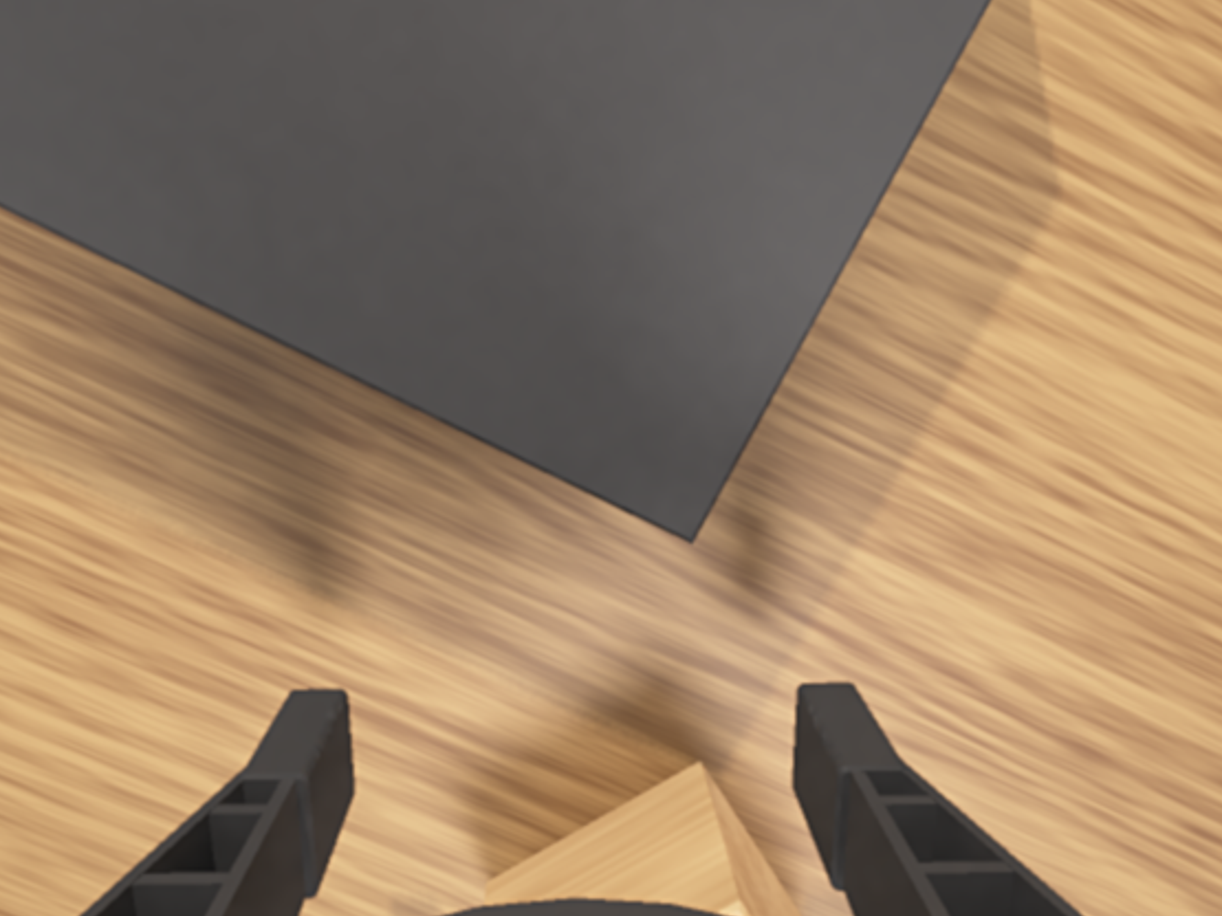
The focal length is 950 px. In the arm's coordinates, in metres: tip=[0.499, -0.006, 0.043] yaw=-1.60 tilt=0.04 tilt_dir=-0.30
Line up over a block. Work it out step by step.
Block: at (661, 859)
Going straight down, the gripper lands at: (570, 658)
Error right in the picture ≈ 0.014 m
Error up in the picture ≈ -0.025 m
Picture right, in the arm's axes = (cos(yaw), sin(yaw)) = (cos(-1.60), sin(-1.60)) = (-0.029, -1.000)
Picture up, in the arm's axes = (-sin(yaw), cos(yaw)) = (1.000, -0.029)
Move = error right × picture right + error up × picture up = 0.014 × (-0.029, -1.000) + (-0.025) × (1.000, -0.029) = (-0.025, -0.013) m
Target = tip + move = (0.499, -0.006) + (-0.025, -0.013) = (0.474, -0.019) m
Distance to move = √((-0.025)² + (-0.013)²) = 0.028 m
Lined up already (within 0.02 m)? 0.028 ≥ 0.02, so no
